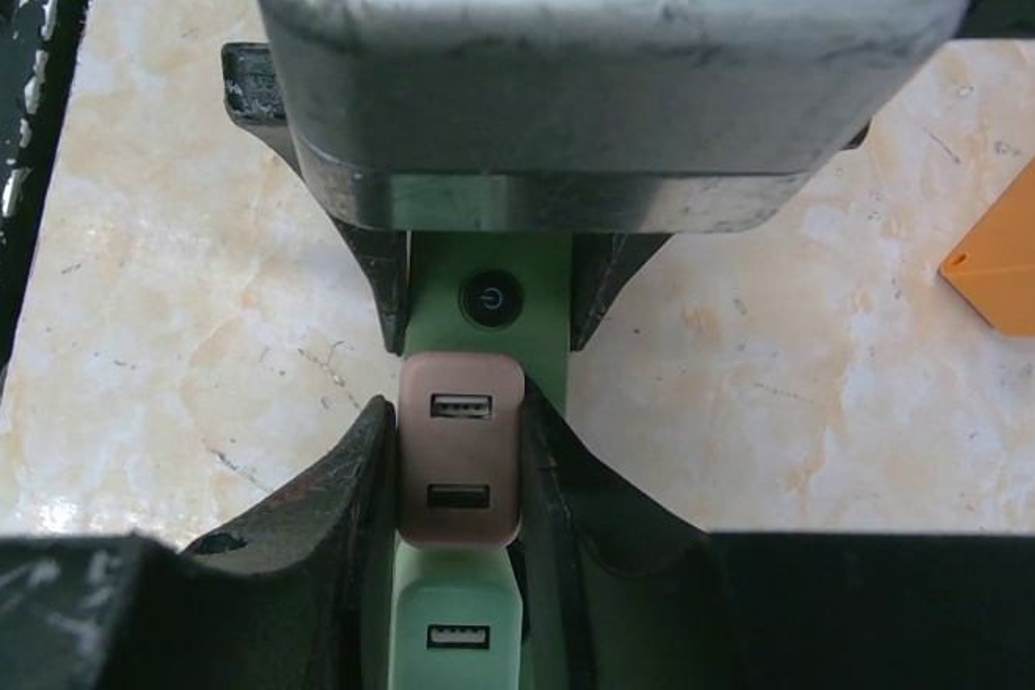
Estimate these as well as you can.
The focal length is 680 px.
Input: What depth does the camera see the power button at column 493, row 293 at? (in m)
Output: 0.185 m
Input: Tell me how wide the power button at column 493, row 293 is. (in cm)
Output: 1.7 cm
